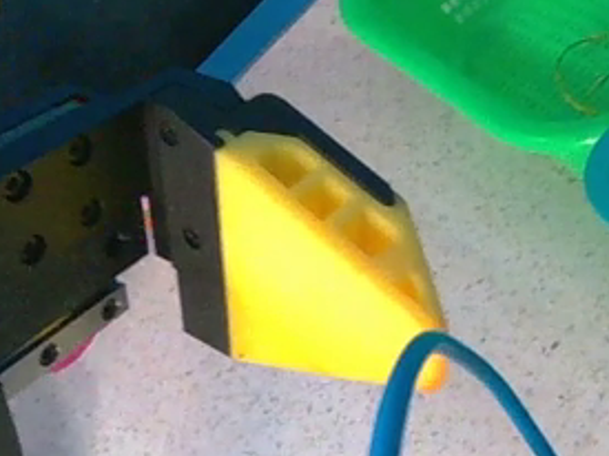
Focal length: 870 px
Q1. Please report the distance between the lens and the surface at [437, 434].
[A] 45.1 centimeters
[B] 31.9 centimeters
[C] 63.7 centimeters
[D] 90.0 centimeters
A1. [A]

Q2. Please report the distance between the lens and the surface at [337, 361].
[A] 60.4 centimeters
[B] 33.4 centimeters
[C] 18.5 centimeters
[D] 109.3 centimeters
A2. [C]

Q3. Please report the distance between the lens and the surface at [286, 306].
[A] 18.7 centimeters
[B] 10.1 centimeters
A3. [A]

